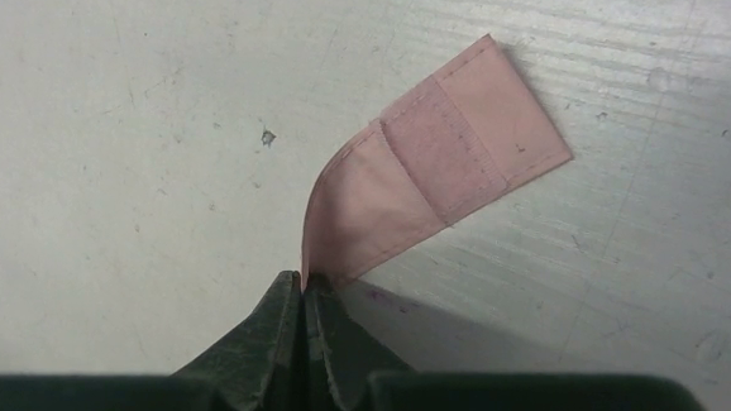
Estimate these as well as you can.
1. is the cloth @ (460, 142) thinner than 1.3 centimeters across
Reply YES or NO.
NO.
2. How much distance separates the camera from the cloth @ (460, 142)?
About 12.3 centimeters.
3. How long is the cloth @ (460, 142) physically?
About 6.5 centimeters.
